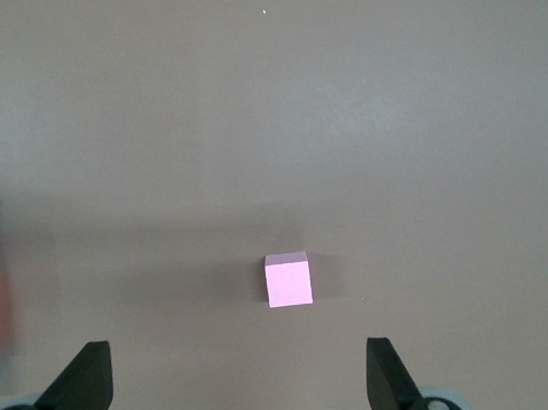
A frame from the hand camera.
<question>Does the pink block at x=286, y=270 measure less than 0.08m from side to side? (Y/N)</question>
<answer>Y.</answer>
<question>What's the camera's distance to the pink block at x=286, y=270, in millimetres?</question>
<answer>600mm.</answer>
